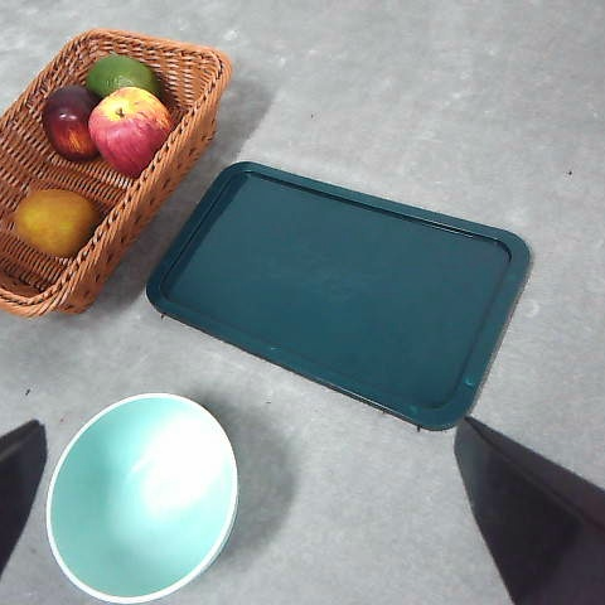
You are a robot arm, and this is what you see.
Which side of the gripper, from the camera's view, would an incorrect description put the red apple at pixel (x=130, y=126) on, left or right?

right

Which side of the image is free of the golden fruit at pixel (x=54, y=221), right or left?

right

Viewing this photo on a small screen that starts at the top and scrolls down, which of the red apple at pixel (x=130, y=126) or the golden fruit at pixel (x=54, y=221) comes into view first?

the red apple

